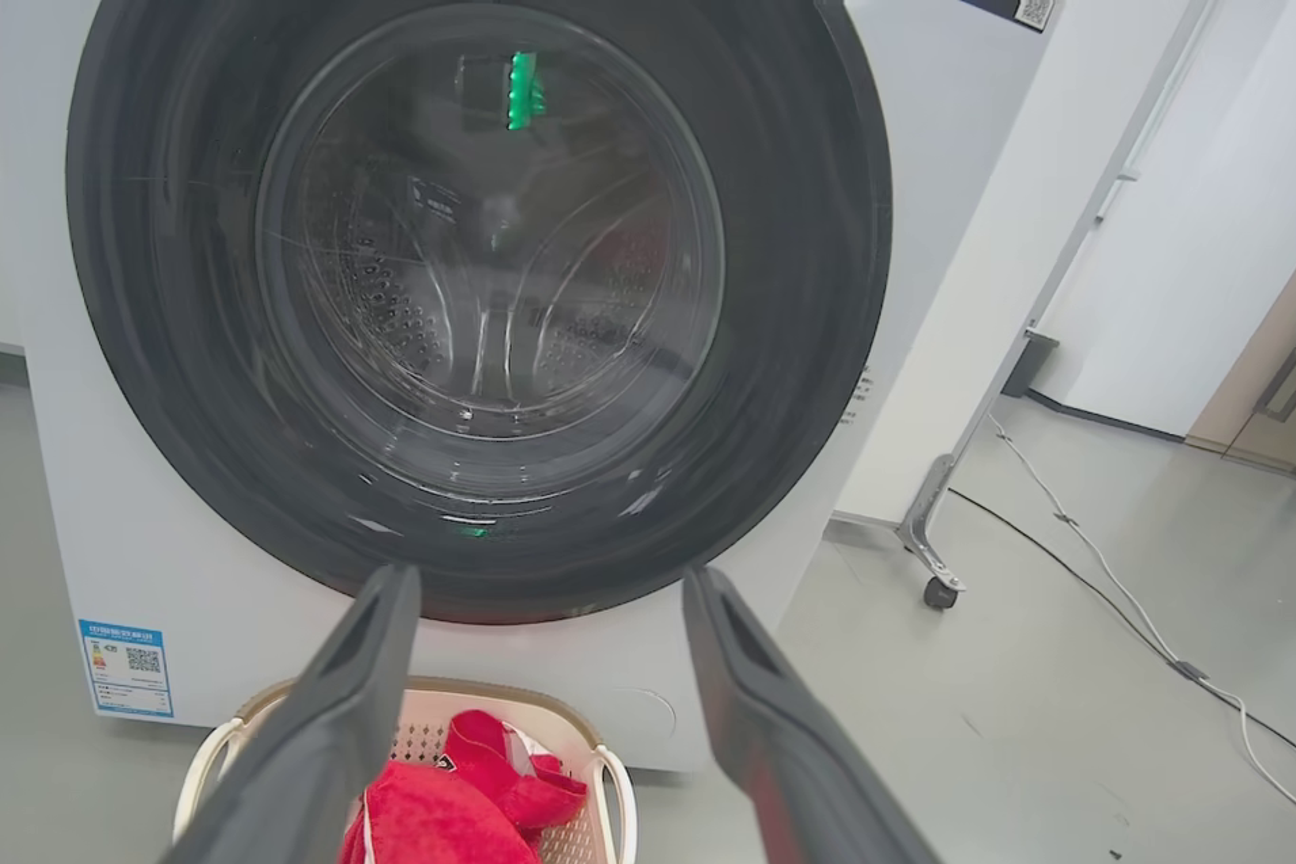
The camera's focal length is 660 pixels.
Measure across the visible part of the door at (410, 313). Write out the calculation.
True size ~ 40.5 cm
Opposite edges: (88, 313), (880, 313)
Size in pixels = 880 - 88 = 792 px
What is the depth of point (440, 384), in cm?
42.4
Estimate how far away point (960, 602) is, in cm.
94.6
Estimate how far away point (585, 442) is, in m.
0.422
